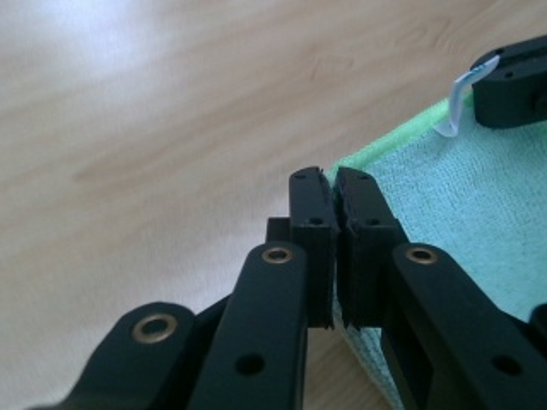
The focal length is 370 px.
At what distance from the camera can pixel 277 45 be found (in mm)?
211

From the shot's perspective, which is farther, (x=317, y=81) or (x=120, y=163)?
(x=317, y=81)

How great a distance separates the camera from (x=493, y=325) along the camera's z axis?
0.175 feet

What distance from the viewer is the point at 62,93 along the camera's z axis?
175 millimetres

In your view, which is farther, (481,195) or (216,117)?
(216,117)

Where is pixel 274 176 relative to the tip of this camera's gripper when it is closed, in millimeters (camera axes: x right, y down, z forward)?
(-19, -19, 54)

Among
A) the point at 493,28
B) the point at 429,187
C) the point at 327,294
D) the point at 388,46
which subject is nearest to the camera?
the point at 327,294

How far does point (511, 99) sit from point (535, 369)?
0.110 m

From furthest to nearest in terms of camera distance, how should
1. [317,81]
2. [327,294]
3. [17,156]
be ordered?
1. [317,81]
2. [17,156]
3. [327,294]

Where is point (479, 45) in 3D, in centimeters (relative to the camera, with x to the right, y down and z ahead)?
(13.9, -10.8, 23.7)

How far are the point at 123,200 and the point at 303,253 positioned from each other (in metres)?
0.101

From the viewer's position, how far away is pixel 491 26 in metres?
0.251

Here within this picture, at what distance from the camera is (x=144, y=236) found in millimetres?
146

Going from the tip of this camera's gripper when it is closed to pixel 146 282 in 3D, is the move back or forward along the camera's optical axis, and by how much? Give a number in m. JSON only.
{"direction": "forward", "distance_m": 0.026}

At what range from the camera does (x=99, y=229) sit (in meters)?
0.145

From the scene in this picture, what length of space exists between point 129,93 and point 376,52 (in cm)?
14.2

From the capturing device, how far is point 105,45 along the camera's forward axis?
0.194 m

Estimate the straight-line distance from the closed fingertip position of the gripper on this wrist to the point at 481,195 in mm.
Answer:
51

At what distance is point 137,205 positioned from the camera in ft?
0.497

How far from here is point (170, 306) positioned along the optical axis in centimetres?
6.6

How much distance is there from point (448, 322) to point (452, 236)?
0.246 feet

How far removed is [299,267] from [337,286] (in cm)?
2.5

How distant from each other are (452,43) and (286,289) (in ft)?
0.781

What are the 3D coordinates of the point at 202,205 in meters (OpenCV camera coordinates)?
(-0.029, 0.000, 0.155)

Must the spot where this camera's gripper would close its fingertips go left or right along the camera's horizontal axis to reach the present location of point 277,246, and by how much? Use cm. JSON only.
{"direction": "left", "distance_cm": 1.9}

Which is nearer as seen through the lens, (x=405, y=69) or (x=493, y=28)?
(x=405, y=69)

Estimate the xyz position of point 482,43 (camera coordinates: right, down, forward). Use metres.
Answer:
(0.143, -0.110, 0.240)
